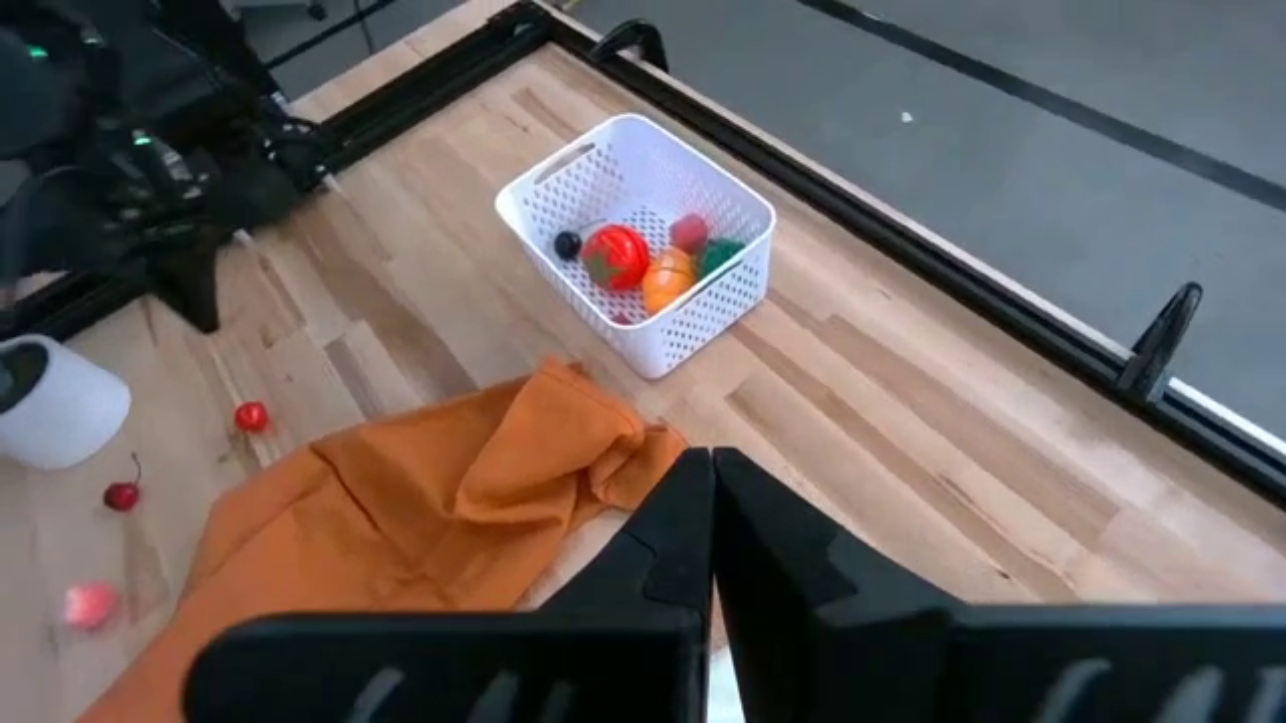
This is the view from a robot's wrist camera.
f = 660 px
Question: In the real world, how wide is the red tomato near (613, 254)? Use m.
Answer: It measures about 0.055m.

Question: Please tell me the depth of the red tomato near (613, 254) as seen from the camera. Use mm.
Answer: I'd estimate 517mm.

